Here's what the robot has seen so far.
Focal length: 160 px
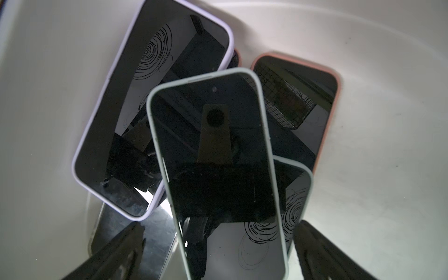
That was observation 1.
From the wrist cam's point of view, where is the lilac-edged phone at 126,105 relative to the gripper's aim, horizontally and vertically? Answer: Left: 74 millimeters / up: 56 millimeters.
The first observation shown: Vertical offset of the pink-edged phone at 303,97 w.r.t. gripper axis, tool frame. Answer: Up: 60 millimeters.
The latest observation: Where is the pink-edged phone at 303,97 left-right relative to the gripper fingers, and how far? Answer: Right: 66 millimeters.
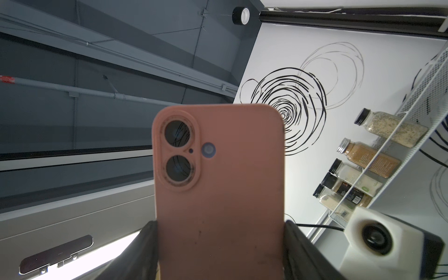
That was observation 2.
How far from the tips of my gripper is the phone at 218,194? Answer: Approx. 26 millimeters.
